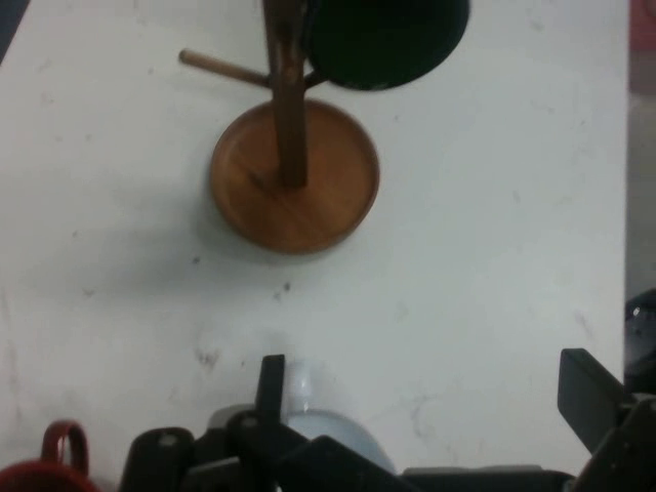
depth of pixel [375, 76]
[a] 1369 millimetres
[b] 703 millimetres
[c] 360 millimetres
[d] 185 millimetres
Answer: [c] 360 millimetres
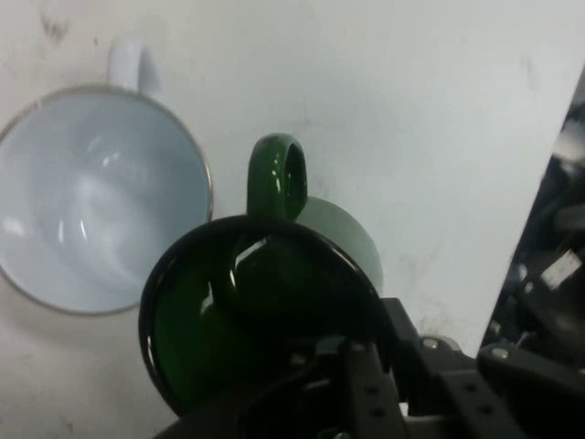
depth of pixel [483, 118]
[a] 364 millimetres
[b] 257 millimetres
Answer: [a] 364 millimetres
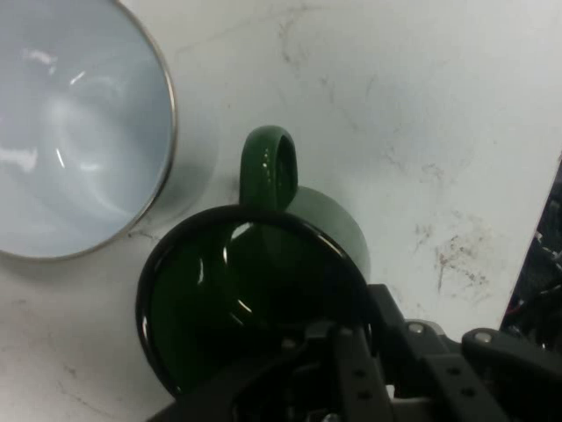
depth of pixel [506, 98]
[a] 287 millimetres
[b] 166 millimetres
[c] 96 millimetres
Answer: [a] 287 millimetres
